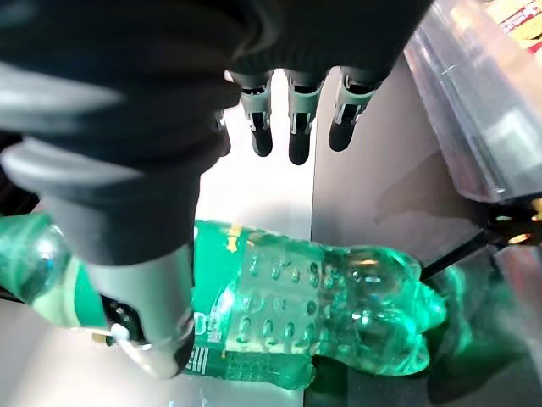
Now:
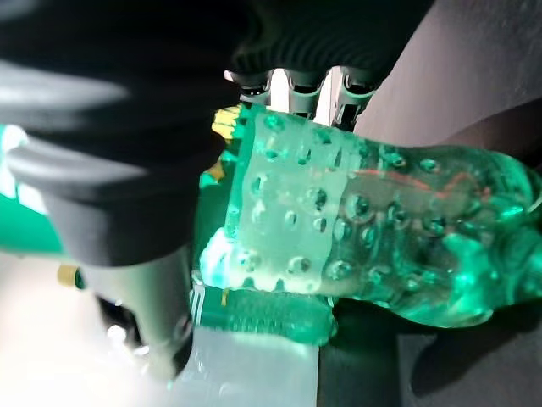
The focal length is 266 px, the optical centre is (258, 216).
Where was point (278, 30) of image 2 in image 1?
on the gripper
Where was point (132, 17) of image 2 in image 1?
on the gripper
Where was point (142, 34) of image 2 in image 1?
on the gripper
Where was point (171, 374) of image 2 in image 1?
on the gripper
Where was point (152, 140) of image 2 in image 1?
on the gripper
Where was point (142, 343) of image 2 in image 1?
on the gripper
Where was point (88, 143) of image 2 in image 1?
on the gripper
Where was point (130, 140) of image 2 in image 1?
on the gripper
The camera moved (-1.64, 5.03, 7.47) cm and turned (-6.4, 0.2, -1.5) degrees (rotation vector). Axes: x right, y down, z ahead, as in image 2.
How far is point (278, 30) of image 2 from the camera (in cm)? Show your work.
In image 1: it moves with the camera, so can't triangulate
Estimated depth ≈ 6.5 cm
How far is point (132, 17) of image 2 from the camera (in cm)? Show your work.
In image 1: it moves with the camera, so can't triangulate
Estimated depth ≈ 4.1 cm
